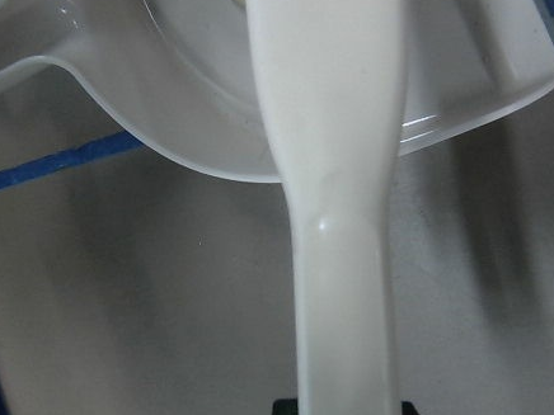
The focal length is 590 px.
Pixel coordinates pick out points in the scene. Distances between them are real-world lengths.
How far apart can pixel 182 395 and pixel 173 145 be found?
0.505ft

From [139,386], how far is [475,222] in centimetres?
20.8

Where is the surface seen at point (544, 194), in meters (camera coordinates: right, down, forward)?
(0.111, -0.005, 0.242)

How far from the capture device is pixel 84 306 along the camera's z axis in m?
0.34

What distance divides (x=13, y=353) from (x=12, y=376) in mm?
16

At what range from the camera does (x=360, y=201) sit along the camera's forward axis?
5.20 inches

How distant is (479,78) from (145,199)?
17.7 centimetres

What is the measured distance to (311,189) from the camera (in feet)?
0.44

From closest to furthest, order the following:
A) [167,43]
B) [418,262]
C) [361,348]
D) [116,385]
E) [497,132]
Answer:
[361,348] → [497,132] → [418,262] → [167,43] → [116,385]

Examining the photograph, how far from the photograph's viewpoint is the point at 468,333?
263 mm

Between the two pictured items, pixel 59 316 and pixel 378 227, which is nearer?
pixel 378 227

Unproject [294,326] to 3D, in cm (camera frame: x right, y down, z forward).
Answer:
(0.9, 6.0, 29.5)

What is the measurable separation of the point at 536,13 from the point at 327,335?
6.83 inches

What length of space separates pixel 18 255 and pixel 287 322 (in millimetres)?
171

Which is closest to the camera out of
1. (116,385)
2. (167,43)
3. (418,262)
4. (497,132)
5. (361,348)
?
(361,348)

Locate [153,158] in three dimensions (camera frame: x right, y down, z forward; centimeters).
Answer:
(-6.4, -2.6, 31.0)

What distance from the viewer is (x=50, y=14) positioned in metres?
0.25

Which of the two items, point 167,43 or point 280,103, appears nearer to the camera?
point 280,103

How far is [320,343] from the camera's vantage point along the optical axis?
130 millimetres

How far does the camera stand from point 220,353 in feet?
1.03

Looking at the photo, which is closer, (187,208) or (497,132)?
(497,132)

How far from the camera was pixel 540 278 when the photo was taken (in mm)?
248

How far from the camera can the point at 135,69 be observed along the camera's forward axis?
26.8 centimetres
